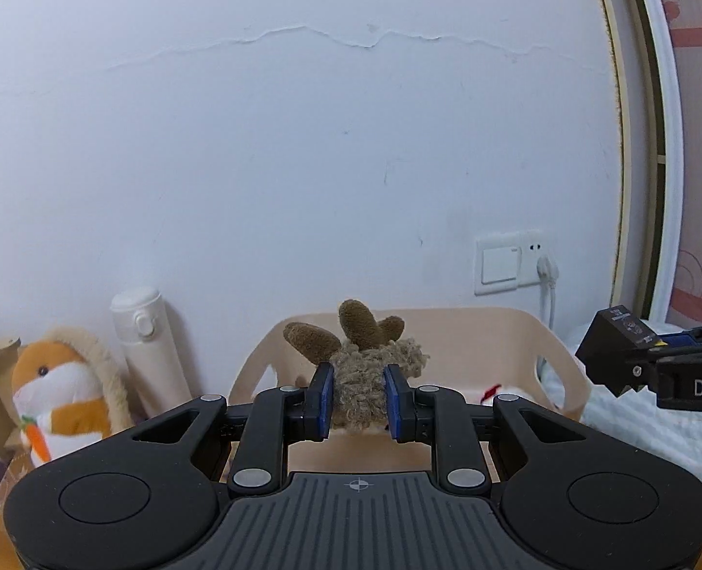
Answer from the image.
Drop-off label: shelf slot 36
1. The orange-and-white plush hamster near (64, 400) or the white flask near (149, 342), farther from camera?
the white flask
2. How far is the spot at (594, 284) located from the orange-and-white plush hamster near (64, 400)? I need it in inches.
33 in
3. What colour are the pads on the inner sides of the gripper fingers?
Blue
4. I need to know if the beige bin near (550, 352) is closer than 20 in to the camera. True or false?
true
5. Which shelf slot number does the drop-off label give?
Slot 36
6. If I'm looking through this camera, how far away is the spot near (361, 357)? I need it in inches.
6 in
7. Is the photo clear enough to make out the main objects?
Yes, the main objects are clear enough to make out.
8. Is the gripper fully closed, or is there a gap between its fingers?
There is a gap between its fingers, with a fuzzy brown item showing there.
